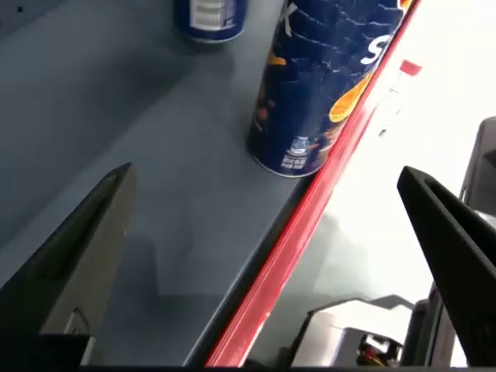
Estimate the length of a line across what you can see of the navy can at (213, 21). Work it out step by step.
Actual size ≈ 6.0 cm
Endpoints: (174, 21), (244, 21)
Size in pixels = 244 - 174 = 70 px
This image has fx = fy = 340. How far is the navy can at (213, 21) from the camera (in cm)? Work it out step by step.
Depth = focal length · actual size / size in pixels = 340 · 6.0 / 70 = 29.1 cm
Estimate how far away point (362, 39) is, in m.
0.17
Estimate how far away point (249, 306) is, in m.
0.21
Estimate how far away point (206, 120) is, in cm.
27.9
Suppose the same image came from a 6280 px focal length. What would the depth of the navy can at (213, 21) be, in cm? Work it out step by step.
Depth = focal length · actual size / size in pixels = 6280 · 6.0 / 70 = 538.3 cm
